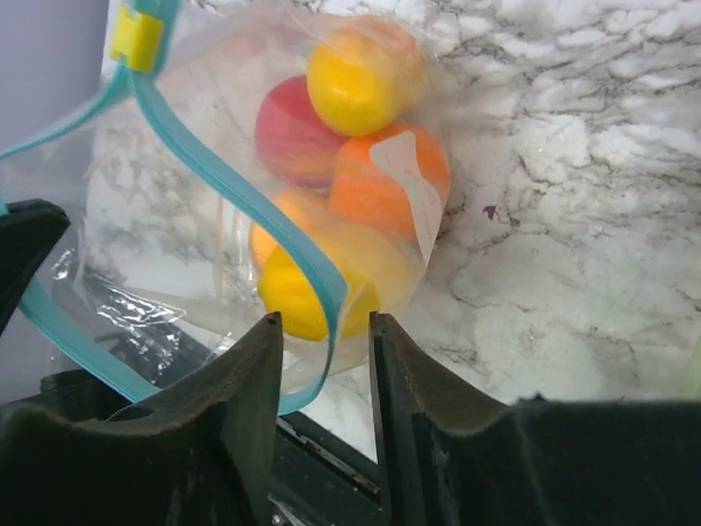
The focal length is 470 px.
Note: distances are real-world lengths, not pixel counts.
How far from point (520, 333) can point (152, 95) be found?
247 millimetres

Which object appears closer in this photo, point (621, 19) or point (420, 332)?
point (621, 19)

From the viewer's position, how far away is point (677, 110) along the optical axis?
238 mm

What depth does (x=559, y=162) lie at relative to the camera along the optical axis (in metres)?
0.272

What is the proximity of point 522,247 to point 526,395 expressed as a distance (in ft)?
0.305

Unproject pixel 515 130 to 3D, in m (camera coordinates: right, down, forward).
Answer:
(0.102, -0.081, 0.286)

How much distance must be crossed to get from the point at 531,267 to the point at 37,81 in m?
0.610

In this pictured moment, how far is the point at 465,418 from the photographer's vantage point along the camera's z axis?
0.067 metres

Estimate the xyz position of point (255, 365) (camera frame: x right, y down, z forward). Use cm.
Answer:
(-2.1, 2.3, 10.4)

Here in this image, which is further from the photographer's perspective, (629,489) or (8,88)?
(8,88)

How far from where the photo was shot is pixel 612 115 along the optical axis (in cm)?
25.5

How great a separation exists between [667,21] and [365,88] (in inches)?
6.40

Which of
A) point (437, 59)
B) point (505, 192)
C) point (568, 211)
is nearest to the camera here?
point (568, 211)

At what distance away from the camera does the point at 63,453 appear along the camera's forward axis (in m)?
0.041

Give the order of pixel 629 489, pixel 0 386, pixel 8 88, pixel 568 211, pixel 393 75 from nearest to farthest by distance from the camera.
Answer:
pixel 629 489 < pixel 393 75 < pixel 568 211 < pixel 8 88 < pixel 0 386

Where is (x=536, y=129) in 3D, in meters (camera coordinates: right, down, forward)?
(0.112, -0.080, 0.279)

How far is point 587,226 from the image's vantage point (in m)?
0.266

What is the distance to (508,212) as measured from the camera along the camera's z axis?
29.1cm

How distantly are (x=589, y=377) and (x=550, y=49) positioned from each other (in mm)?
194

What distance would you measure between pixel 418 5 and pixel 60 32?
483 mm

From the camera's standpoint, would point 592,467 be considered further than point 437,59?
No

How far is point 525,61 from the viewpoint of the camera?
0.920 feet

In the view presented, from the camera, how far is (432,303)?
0.325 m
